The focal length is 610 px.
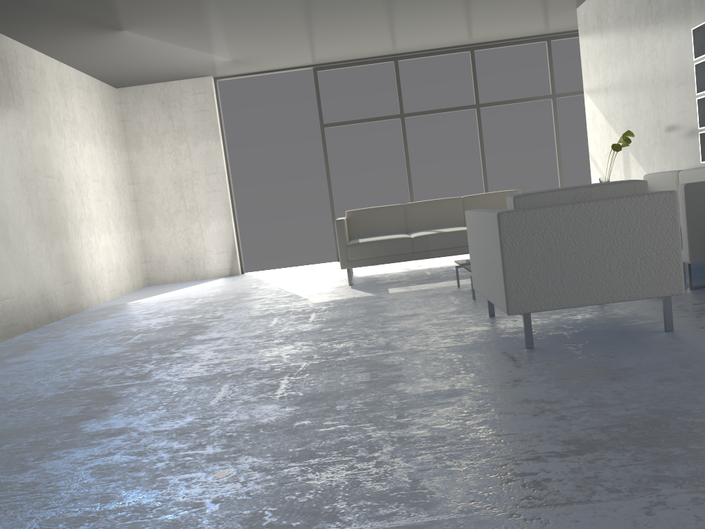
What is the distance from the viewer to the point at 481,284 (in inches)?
122

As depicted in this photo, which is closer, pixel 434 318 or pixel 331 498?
pixel 331 498

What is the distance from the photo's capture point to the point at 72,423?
2349 mm

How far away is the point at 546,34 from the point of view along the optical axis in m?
7.57

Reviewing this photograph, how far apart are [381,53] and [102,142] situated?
3461 mm

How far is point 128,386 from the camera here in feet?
9.27

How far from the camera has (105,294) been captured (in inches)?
259

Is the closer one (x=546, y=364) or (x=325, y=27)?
(x=546, y=364)

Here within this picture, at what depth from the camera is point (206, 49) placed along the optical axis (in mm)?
6402

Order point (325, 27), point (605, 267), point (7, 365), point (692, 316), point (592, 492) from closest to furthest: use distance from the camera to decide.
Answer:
point (592, 492)
point (605, 267)
point (692, 316)
point (7, 365)
point (325, 27)

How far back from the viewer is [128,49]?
6040 millimetres

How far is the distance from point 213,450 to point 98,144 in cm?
584

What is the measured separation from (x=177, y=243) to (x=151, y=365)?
15.7 ft

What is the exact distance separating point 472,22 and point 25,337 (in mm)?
5343

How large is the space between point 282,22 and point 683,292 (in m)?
4.54

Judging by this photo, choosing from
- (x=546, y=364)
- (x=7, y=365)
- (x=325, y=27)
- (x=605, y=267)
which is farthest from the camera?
(x=325, y=27)

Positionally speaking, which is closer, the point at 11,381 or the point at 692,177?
the point at 11,381

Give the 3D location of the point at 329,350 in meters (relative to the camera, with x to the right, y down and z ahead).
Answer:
(-0.11, 0.43, 3.02)

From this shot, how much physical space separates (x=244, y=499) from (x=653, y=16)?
5.16 meters

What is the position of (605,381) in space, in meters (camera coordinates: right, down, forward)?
(0.86, 0.40, 2.08)

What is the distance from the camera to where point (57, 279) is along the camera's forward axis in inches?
220

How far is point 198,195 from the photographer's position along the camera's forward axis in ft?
25.3

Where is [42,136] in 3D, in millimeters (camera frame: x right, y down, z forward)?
(-2864, -1186, 5638)
